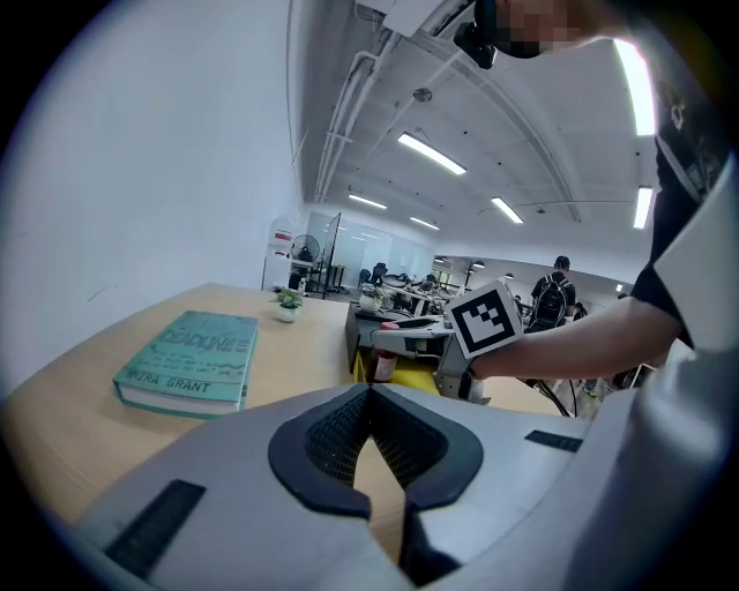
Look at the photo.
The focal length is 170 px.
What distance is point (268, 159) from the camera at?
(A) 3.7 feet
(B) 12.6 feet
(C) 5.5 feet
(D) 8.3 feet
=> A
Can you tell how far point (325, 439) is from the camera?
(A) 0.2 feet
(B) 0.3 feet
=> A
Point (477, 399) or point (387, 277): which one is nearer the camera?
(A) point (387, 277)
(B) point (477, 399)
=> B
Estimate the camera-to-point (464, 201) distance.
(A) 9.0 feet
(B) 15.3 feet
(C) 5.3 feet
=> B
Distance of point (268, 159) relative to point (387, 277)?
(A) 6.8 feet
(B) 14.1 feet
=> A
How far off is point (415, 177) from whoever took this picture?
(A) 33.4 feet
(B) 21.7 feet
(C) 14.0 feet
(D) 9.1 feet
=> C
